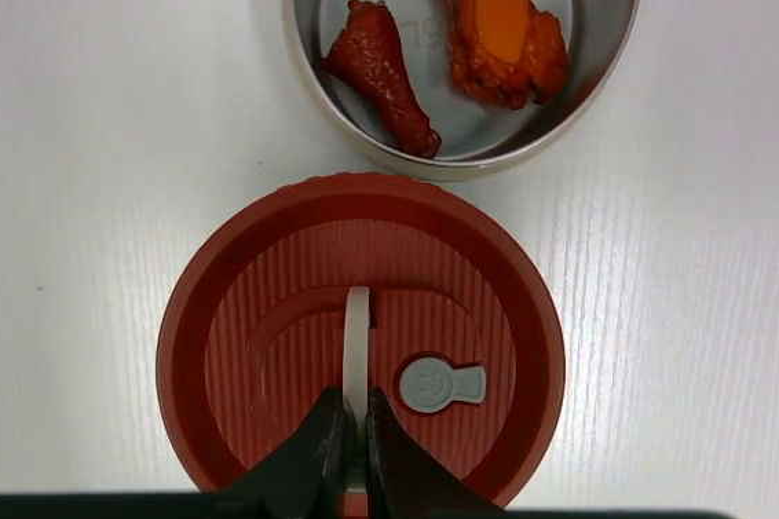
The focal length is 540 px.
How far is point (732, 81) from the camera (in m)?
0.214
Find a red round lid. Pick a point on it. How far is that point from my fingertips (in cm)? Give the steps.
Where the fingertips would meet: pixel (353, 399), depth ~ 14.9 cm
Red round lid: pixel (249, 355), depth ~ 15.1 cm
Forward = object depth - fingertip depth = 15.1 - 14.9 = 0.2 cm
Right of the fingertips ~ -2.9 cm
Down from the fingertips ~ -1.2 cm
Straight-line distance = sqrt(forward**2 + right**2 + down**2) = sqrt(0.2**2 + (-2.9)**2 + (-1.2)**2) = 3.1 cm
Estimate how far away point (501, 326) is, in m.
0.147
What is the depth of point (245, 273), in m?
0.148
